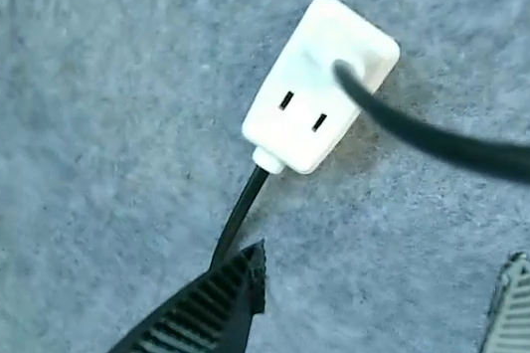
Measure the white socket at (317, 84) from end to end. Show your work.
Actual size ≈ 6.0 cm
Opposite edges: (260, 166), (363, 19)
Size in the image = sqrt((363 - 260)^2 + (166 - 19)^2) = 179 px
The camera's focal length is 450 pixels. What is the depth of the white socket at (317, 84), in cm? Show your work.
Depth = focal length * actual size / size in the image = 450 * 6.0 / 179 = 15.1 cm
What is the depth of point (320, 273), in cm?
19.2
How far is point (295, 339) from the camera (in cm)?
20.6
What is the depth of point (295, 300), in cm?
19.9
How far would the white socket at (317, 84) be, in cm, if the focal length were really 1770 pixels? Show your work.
Depth = focal length * actual size / size in the image = 1770 * 6.0 / 179 = 59.3 cm
